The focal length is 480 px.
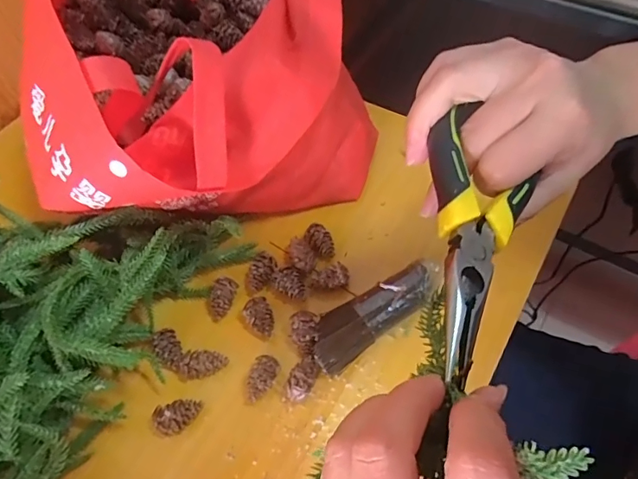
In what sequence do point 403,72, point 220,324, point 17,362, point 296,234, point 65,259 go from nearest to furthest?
point 17,362 < point 65,259 < point 220,324 < point 296,234 < point 403,72

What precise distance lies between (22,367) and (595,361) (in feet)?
1.578

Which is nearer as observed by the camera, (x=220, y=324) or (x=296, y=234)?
(x=220, y=324)

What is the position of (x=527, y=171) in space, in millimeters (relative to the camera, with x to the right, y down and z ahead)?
(94, -31, 217)

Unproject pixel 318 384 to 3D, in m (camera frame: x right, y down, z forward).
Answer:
(0.000, 0.115, 0.382)

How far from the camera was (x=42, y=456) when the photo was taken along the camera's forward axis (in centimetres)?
32.2

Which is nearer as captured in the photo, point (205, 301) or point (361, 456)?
point (361, 456)

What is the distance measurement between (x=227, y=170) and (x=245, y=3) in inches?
8.16

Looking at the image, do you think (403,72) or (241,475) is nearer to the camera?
(241,475)

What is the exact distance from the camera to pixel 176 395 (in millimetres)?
383

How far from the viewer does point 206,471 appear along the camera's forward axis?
351mm

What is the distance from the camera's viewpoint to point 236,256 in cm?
44.1

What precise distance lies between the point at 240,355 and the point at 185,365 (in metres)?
0.047

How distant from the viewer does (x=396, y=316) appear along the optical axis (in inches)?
15.17

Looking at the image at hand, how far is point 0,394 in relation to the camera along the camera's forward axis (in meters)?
0.308

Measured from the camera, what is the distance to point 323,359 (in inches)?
14.59

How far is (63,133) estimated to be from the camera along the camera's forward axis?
0.325 metres

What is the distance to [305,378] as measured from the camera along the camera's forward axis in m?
0.364

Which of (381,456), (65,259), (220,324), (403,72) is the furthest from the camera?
(403,72)

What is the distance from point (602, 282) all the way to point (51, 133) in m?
0.918

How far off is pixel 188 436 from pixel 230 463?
40mm

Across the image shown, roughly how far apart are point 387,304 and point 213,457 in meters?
0.175

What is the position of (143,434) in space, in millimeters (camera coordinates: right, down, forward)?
(-135, 150, 369)
